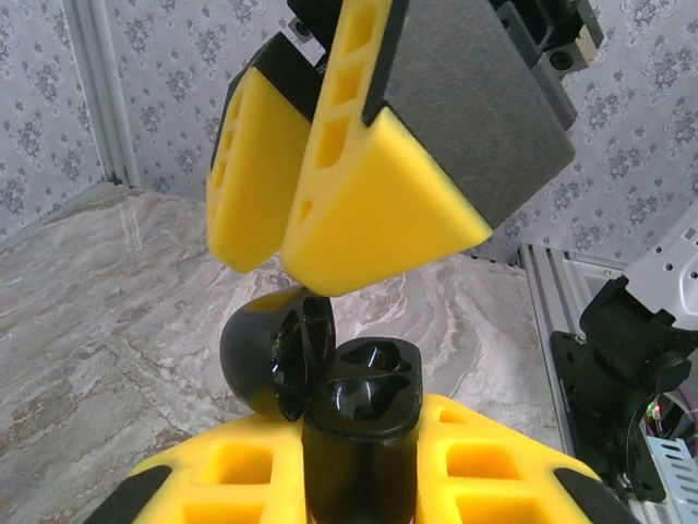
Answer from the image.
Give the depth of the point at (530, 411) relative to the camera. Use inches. 17.3 inches
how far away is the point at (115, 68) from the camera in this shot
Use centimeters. 67.8 centimeters
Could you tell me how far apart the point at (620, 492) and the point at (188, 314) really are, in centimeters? 46.5 centimeters
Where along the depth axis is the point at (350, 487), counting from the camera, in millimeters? 61 millimeters
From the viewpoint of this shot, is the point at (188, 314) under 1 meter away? yes
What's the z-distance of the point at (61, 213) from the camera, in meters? 0.626 meters
